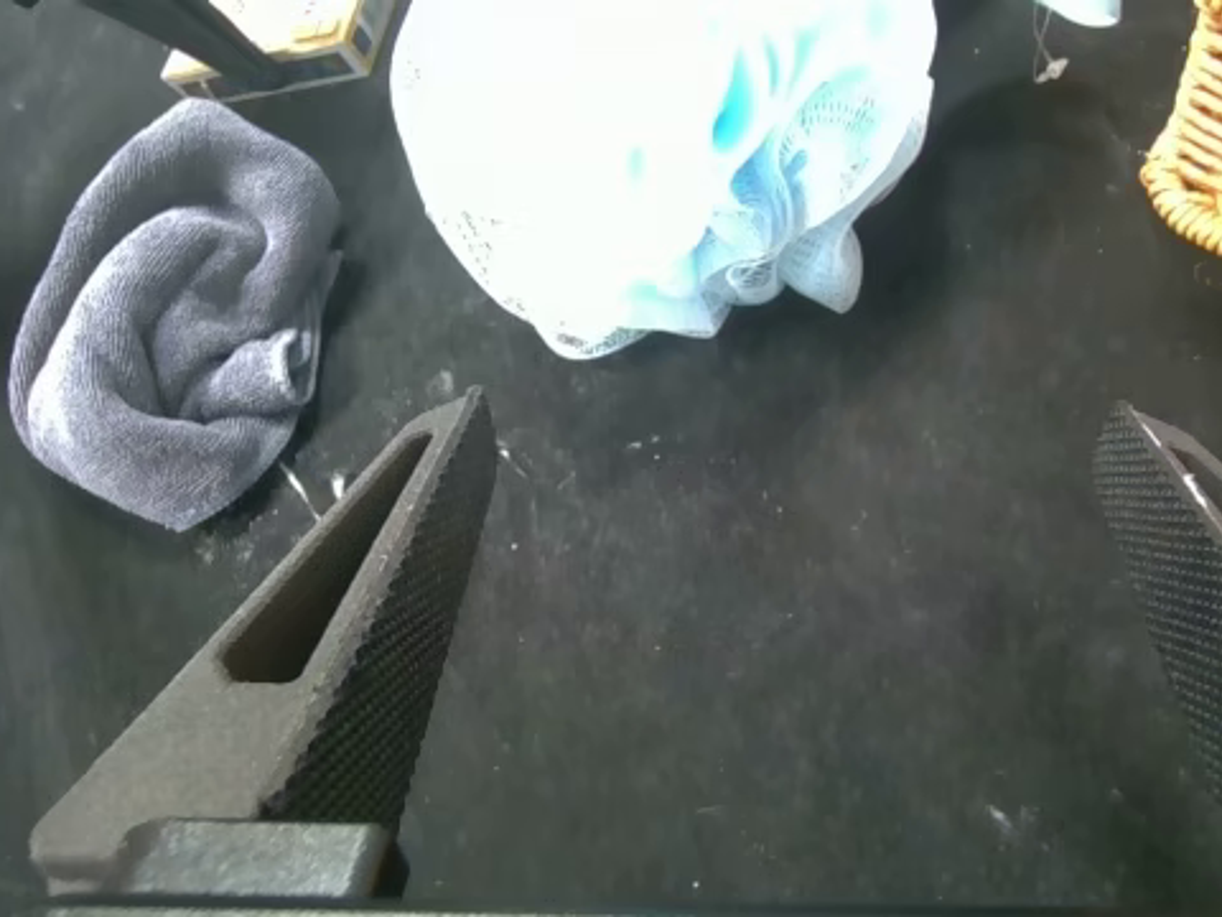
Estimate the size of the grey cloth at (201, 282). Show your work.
Actual span ≈ 12.4 cm
Opposite edges: (97, 492), (273, 139)
Apparent span = √((273 − 97)² + (492 − 139)²) = 394 px
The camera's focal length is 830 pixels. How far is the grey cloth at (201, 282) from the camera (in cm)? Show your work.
Distance = focal length × actual span / apparent span = 830 × 12.4 / 394 = 26.1 cm
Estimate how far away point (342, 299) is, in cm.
29.2
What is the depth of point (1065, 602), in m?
0.184
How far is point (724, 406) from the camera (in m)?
0.230
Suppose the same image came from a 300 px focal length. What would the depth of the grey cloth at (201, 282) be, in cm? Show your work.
Distance = focal length × actual span / apparent span = 300 × 12.4 / 394 = 9.4 cm
